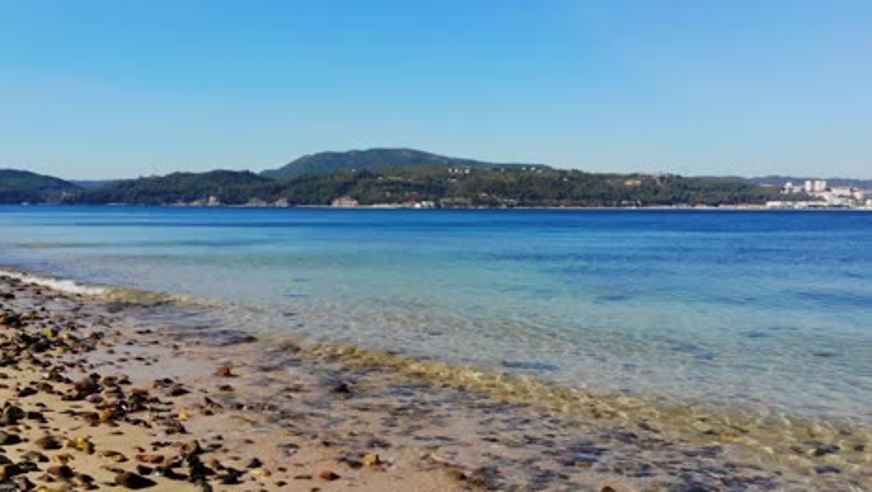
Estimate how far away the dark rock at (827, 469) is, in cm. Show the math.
Edges: (814, 469), (841, 469)
Real span ≈ 36.4 cm
Apparent span = 841 - 814 = 27 px
Focal length ≈ 810 px
Distance = focal length × real span / apparent span = 810 × 36.4 / 27 = 1092.0 cm
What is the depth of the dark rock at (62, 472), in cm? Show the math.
Edges: (45, 469), (75, 475)
Real span ≈ 34.8 cm
Apparent span = √((75 - 45)² + (475 - 469)²) = 31 px
Distance = focal length × real span / apparent span = 810 × 34.8 / 31 = 909.3 cm
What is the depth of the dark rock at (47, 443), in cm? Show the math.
Edges: (34, 443), (59, 442)
Real span ≈ 31.7 cm
Apparent span = √((59 - 34)² + (443 - 442)²) = 25 px
Distance = focal length × real span / apparent span = 810 × 31.7 / 25 = 1027.1 cm
